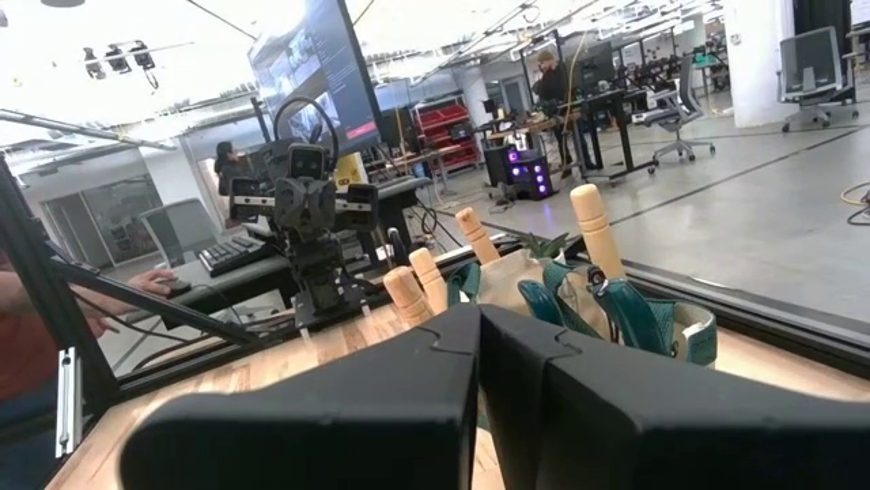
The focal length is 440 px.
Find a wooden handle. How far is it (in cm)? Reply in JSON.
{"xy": [466, 217], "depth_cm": 36.9}
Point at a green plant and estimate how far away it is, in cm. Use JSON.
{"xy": [545, 247], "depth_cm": 57.8}
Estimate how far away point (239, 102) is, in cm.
492.9
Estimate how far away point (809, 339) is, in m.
0.371
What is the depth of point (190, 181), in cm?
482.2
